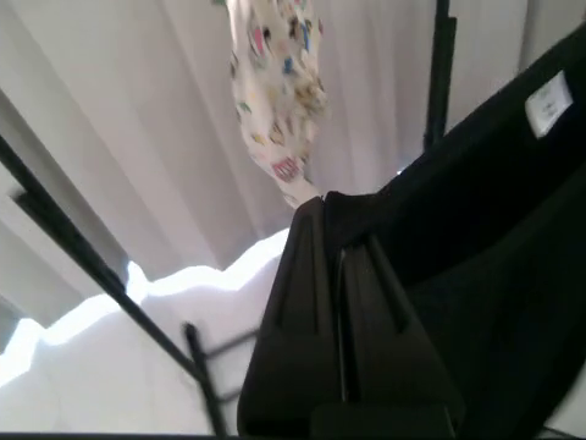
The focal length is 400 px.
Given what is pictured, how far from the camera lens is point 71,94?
32.06 inches

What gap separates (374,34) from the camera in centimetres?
97.0

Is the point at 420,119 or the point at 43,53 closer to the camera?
the point at 43,53

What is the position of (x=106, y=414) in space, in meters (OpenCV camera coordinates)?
(-0.483, 0.506, 1.018)

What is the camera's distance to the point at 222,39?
0.86 metres

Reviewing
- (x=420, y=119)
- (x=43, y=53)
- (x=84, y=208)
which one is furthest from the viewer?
(x=420, y=119)

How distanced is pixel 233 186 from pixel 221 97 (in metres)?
0.25

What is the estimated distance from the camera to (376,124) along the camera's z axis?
1.14 m

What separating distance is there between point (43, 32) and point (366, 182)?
910 millimetres

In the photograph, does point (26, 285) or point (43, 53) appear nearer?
point (43, 53)

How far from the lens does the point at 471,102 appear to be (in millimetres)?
1207

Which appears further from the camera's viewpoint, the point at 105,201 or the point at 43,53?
the point at 105,201

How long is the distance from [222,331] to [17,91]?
2.496ft

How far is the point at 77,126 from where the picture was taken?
0.86m

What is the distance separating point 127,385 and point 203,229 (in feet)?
1.53

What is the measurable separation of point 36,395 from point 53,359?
99 millimetres

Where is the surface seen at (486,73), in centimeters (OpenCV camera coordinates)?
(56.8, -42.8, 116.0)

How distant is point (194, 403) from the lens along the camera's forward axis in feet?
3.30

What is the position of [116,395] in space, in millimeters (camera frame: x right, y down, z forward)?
(-470, 467, 1047)

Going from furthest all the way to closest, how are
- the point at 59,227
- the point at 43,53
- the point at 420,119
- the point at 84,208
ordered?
the point at 420,119
the point at 84,208
the point at 43,53
the point at 59,227

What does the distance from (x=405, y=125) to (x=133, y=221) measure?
0.83 meters

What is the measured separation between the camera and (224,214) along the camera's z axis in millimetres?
1119

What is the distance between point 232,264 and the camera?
123.3cm
